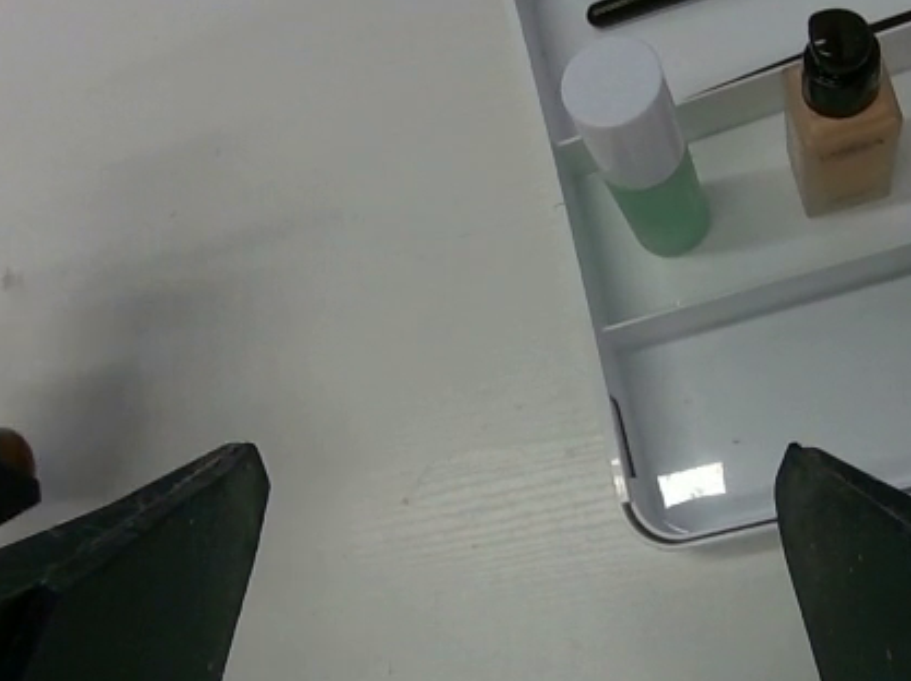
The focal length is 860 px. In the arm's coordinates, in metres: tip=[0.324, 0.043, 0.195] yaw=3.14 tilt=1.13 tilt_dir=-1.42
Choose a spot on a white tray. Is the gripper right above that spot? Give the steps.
White tray: at (820, 332)
Spot straight below the gripper: (676, 514)
Gap right in the image ≈ 0.058 m
Gap up in the image ≈ 0.066 m
Image right, in the arm's axes = (cos(yaw), sin(yaw)) = (cos(3.14), sin(3.14)) = (-1.000, 0.002)
Image up, in the arm's axes = (-sin(yaw), cos(yaw)) = (-0.002, -1.000)
Move = gap right × image right + gap up × image up = 0.058 × (-1.000, 0.002) + 0.066 × (-0.002, -1.000) = (-0.058, -0.066) m
Goal = tip + move = (0.324, 0.043) + (-0.058, -0.066) = (0.266, -0.023) m
Length of the move = √((-0.058)² + (-0.066)²) = 0.088 m
Lined up (within 0.02 m)? 0.088 ≥ 0.02, so no
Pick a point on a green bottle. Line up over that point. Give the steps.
Green bottle: at (617, 94)
Spot straight below the gripper: (676, 514)
Gap right in the image ≈ 0.006 m, after correcting for the viewing angle (in raw pixels, the point is left of the landing spot)
Gap up in the image ≈ 0.112 m
Image right, in the arm's axes = (cos(yaw), sin(yaw)) = (cos(3.14), sin(3.14)) = (-1.000, 0.002)
Image up, in the arm's axes = (-sin(yaw), cos(yaw)) = (-0.002, -1.000)
Move = gap right × image right + gap up × image up = 0.006 × (-1.000, 0.002) + 0.112 × (-0.002, -1.000) = (-0.006, -0.112) m
Goal = tip + move = (0.324, 0.043) + (-0.006, -0.112) = (0.318, -0.069) m
Length of the move = √((-0.006)² + (-0.112)²) = 0.112 m
Already lined up (within 0.02 m)? 0.112 ≥ 0.02, so no
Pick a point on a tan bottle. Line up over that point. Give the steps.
Tan bottle: at (839, 94)
Spot straight below the gripper: (676, 514)
Gap right in the image ≈ 0.068 m
Gap up in the image ≈ 0.120 m
Image right, in the arm's axes = (cos(yaw), sin(yaw)) = (cos(3.14), sin(3.14)) = (-1.000, 0.002)
Image up, in the arm's axes = (-sin(yaw), cos(yaw)) = (-0.002, -1.000)
Move = gap right × image right + gap up × image up = 0.068 × (-1.000, 0.002) + 0.120 × (-0.002, -1.000) = (-0.068, -0.120) m
Goal = tip + move = (0.324, 0.043) + (-0.068, -0.120) = (0.256, -0.077) m
Length of the move = √((-0.068)² + (-0.120)²) = 0.138 m
Already lined up (within 0.02 m)? 0.138 ≥ 0.02, so no
